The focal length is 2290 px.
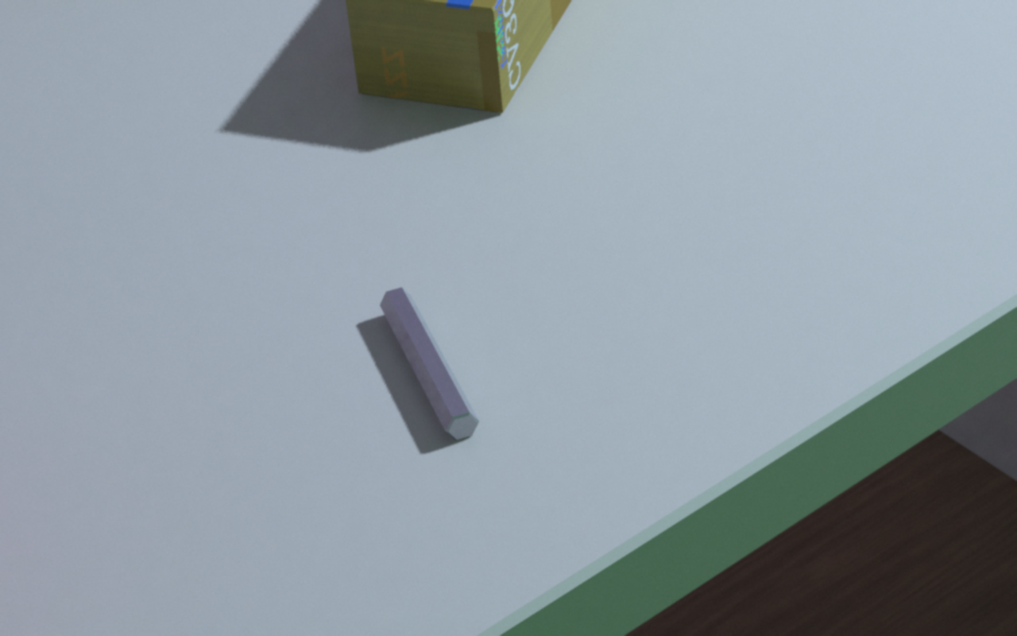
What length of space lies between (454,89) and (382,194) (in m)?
0.047

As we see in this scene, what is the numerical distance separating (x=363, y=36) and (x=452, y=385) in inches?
5.94

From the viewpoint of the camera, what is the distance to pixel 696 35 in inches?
28.14

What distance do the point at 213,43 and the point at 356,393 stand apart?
0.607 feet

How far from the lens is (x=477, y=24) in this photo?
671 millimetres

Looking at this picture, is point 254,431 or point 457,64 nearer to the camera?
point 254,431

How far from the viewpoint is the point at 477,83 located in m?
0.684

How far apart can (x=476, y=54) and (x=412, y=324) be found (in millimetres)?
112

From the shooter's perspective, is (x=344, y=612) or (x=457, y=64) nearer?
(x=344, y=612)

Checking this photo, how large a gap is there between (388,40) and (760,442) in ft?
0.629

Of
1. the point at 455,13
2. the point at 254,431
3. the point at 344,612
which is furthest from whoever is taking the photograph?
the point at 455,13

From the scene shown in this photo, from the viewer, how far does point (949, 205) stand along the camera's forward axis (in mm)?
636

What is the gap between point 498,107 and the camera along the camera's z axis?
2.254ft

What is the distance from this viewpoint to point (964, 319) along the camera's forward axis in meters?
0.598

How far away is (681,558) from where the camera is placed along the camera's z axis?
1.830 ft

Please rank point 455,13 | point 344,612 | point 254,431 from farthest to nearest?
point 455,13 > point 254,431 > point 344,612

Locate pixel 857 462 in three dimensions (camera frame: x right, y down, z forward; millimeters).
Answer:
(90, 37, 589)

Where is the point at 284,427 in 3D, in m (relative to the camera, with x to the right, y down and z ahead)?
(-0.057, 0.028, 0.585)

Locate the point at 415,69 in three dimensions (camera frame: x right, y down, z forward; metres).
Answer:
(-0.028, -0.075, 0.689)

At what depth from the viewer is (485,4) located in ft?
2.192

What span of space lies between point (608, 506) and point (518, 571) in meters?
0.030

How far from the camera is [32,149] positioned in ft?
2.275
